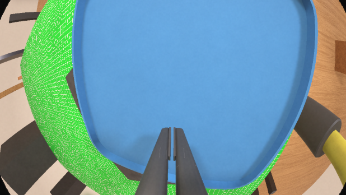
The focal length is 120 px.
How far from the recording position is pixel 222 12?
0.263 ft

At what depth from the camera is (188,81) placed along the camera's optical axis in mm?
112

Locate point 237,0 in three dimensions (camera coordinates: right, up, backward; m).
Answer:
(0.059, 0.088, -0.071)

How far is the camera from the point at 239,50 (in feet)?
0.294

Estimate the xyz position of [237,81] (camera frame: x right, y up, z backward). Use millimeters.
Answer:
(61, 16, -100)

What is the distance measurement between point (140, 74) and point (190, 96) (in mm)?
57

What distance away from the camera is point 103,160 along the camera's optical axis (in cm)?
23.8

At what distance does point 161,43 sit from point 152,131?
0.340 feet

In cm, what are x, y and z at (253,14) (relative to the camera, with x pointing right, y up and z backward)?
(7.4, 7.7, -7.2)

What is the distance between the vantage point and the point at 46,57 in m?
0.171

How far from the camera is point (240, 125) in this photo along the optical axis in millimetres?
115

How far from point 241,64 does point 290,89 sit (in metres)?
0.071

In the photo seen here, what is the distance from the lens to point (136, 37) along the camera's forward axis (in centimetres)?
10.7

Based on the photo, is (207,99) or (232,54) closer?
(232,54)

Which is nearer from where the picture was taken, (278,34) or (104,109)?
(278,34)

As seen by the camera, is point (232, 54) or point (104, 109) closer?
point (232, 54)

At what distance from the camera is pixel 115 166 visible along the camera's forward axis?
231 millimetres

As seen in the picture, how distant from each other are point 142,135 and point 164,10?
5.95 inches

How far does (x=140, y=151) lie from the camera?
169 millimetres

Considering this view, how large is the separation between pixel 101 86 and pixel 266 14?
208 mm

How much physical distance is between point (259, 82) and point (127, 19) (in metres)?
0.150
